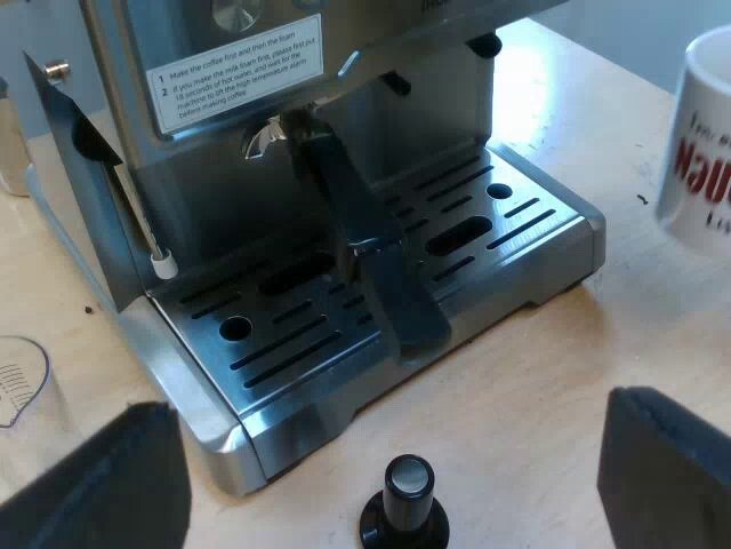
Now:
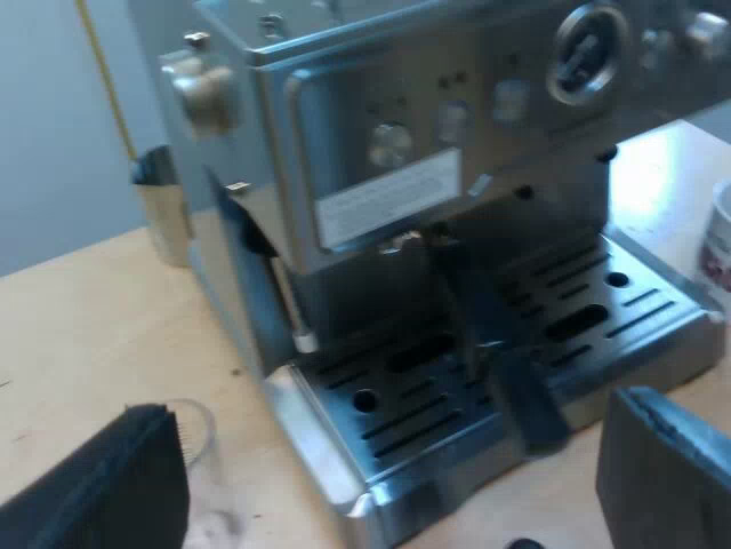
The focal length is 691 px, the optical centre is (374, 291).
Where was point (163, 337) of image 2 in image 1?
[2, 273]
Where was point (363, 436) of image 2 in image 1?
[234, 365]
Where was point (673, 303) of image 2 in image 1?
[554, 211]
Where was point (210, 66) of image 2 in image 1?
out of view
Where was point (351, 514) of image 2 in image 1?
[222, 449]
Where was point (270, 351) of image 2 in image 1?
[122, 279]
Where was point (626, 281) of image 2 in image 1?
[508, 192]
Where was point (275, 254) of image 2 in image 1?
[117, 158]
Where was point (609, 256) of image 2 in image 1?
[491, 168]
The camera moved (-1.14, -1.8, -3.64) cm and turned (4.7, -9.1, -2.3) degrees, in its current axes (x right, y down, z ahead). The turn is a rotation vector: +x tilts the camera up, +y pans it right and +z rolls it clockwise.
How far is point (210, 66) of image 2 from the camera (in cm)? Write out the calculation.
Match in image 1: out of view, so can't triangulate
Depth ≈ 28.7 cm
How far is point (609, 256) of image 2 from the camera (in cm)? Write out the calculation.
Match in image 1: (491, 168)
Lens distortion: small
Without the rotation = (491, 168) rotated by (-4.7, 9.1, 2.3) degrees = (610, 229)
Parallax in y = 229 − 256 = -27 px
Pixels from centre = 229 − 291 = -62 px
Depth = (focal length × move down − pixels from centre × move ahead) ÷ parallax = (691 × (-1.8) − (-62) × (-3.64)) ÷ (-27) = (-1243.8 − 225.68) ÷ (-27) = -1469.48 ÷ (-27) = 54.4 cm
